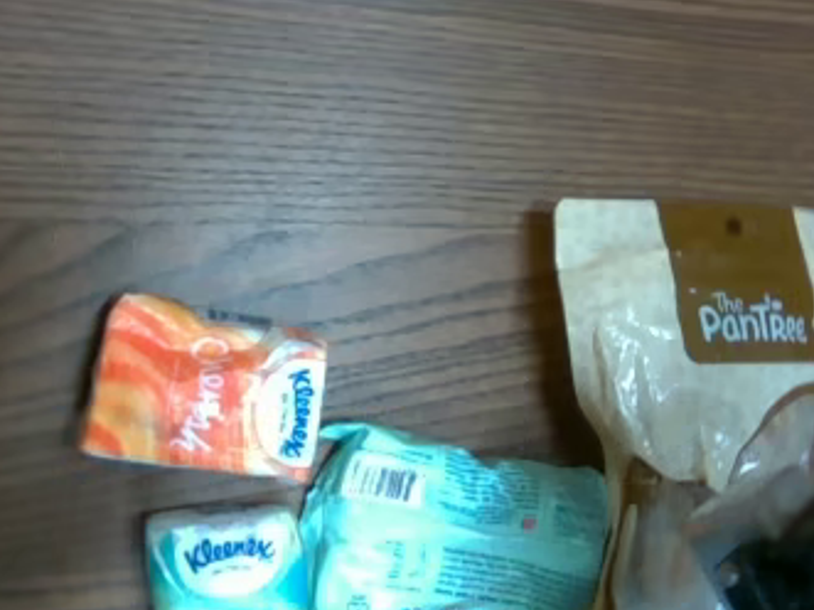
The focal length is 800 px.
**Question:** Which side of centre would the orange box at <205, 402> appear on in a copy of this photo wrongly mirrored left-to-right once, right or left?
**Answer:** right

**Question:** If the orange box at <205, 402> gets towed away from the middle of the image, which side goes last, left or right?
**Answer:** right

